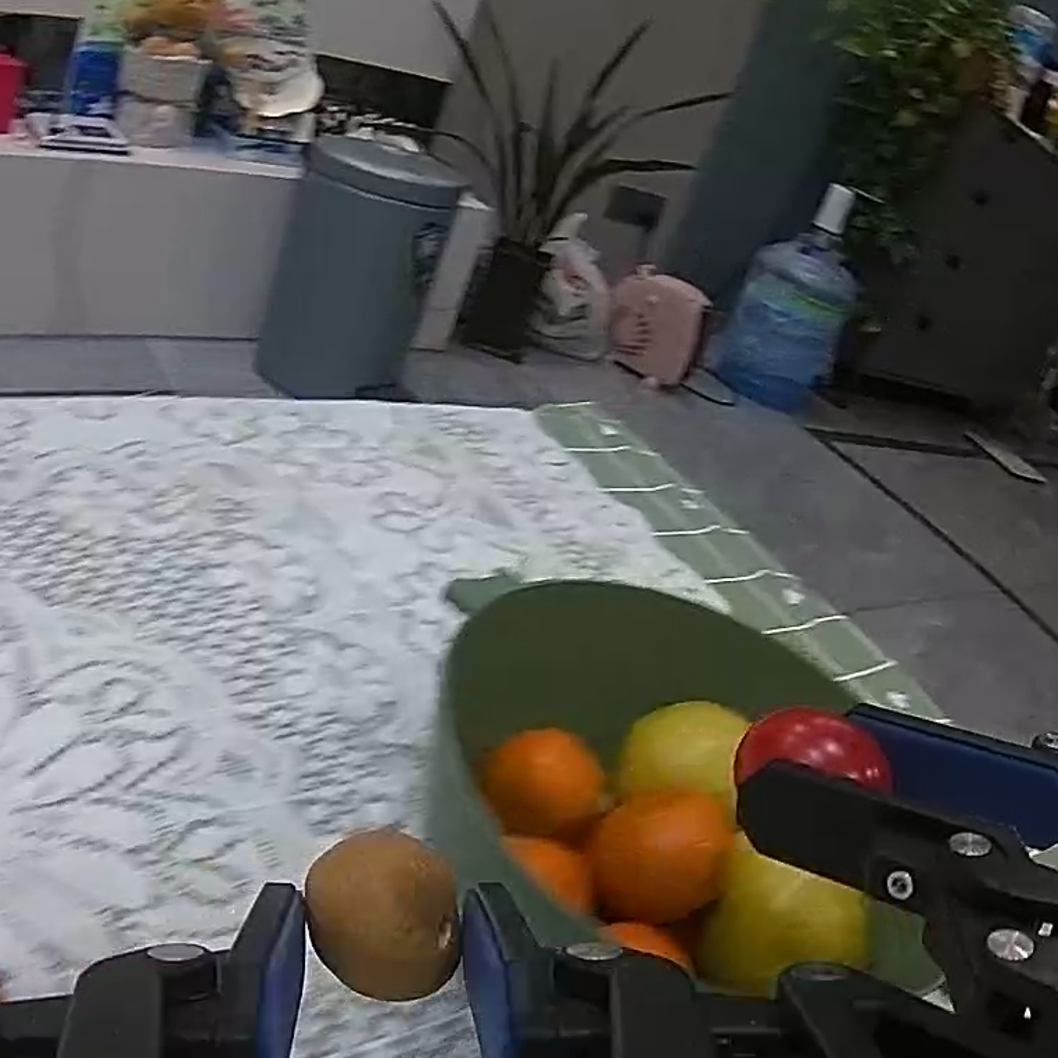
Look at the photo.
Does one of the oranges measure less than 0.06 m in width?
yes
To place the fuzzy brown kiwi at one of the oranges, which direction across the image would it travel, left or right?
right
If the robot picked up the oranges and carried it to the fuzzy brown kiwi, would that object end up farther from the camera or closer to it than where it started?
closer
In the photo, is the green plastic bowl at column 571, row 641 further right or further left than the fuzzy brown kiwi?
right
Determine whether the fuzzy brown kiwi is down or up from the green plastic bowl at column 571, row 641 in the image.
down
Is the green plastic bowl at column 571, row 641 at a smaller or larger distance from the camera than the fuzzy brown kiwi? Say closer or farther.
farther
